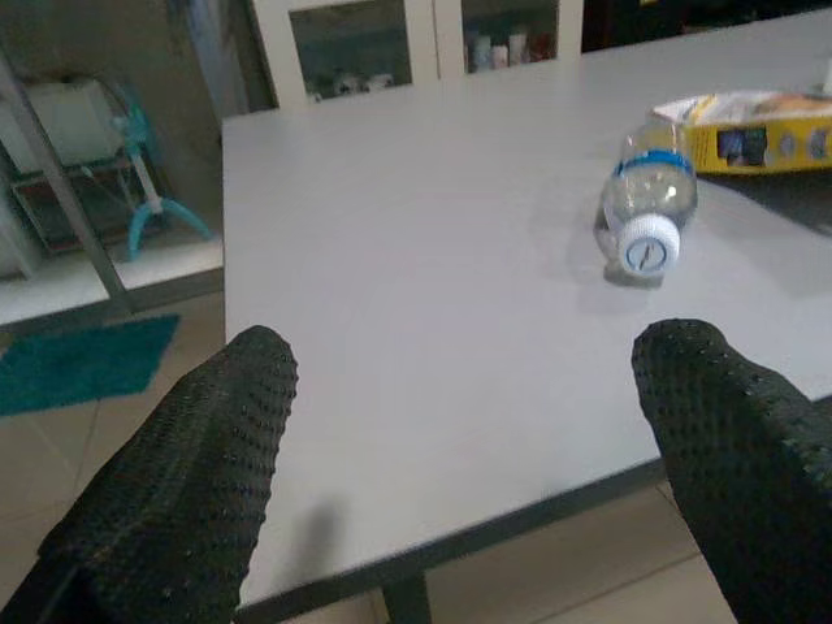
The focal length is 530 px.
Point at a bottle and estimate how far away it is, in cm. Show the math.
Position in the image: (648, 198)
Endpoints: (606, 184), (691, 214)
Apparent size = sqrt((691 - 606)^2 + (214 - 184)^2) = 90 px
Physical size: about 5.0 cm
Distance = focal length * physical size / apparent size = 530 * 5.0 / 90 = 29.4 cm
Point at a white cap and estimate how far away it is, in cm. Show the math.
Position in the image: (648, 239)
Endpoints: (618, 245), (679, 245)
Apparent size = 679 - 618 = 61 px
Physical size: about 2.8 cm
Distance = focal length * physical size / apparent size = 530 * 2.8 / 61 = 24.3 cm
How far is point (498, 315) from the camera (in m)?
0.281
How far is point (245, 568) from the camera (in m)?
0.078
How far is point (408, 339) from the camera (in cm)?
27.3
